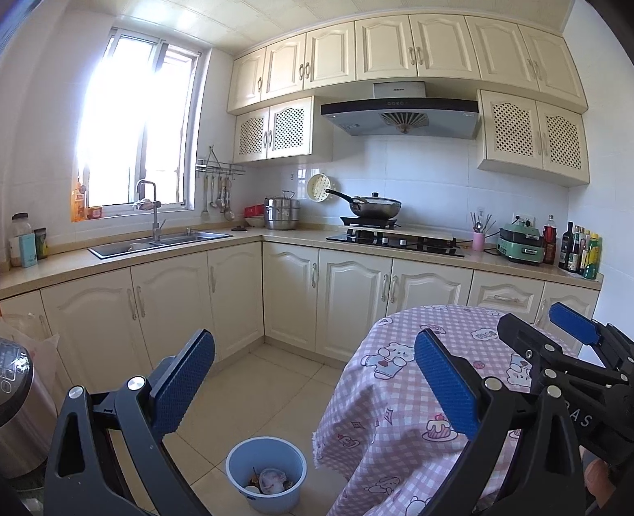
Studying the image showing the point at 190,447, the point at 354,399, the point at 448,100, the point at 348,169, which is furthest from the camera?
the point at 348,169

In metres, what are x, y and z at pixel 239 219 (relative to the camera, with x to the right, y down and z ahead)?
(-0.657, -0.329, 2.064)

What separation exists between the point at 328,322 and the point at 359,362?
3.232 feet

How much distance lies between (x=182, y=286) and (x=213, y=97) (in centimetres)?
151.7

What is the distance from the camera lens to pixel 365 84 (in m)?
1.246

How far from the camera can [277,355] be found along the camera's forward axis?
5.190 feet

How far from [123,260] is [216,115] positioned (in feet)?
4.729

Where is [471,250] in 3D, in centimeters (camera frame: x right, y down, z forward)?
(91.7, -4.9, 129.4)

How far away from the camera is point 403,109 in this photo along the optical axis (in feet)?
3.545

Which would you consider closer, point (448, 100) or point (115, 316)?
point (115, 316)

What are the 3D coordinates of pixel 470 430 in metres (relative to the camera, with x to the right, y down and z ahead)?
(0.056, 0.062, 0.062)

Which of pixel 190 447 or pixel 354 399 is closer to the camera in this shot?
pixel 354 399

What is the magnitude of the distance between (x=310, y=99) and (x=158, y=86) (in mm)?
1166

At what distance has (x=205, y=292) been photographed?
1.190 meters

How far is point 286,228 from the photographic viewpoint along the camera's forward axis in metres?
1.853

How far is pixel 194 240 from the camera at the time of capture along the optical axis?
127.7 centimetres

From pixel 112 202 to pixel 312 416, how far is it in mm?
1724

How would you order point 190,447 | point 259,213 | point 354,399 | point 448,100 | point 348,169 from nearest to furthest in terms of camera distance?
point 354,399 → point 190,447 → point 448,100 → point 348,169 → point 259,213

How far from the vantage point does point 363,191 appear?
5.793ft

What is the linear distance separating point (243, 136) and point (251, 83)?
45.8 cm

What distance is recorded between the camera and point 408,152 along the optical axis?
1.562m

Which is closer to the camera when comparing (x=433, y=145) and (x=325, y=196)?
(x=433, y=145)

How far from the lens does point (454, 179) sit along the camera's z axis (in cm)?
144.0
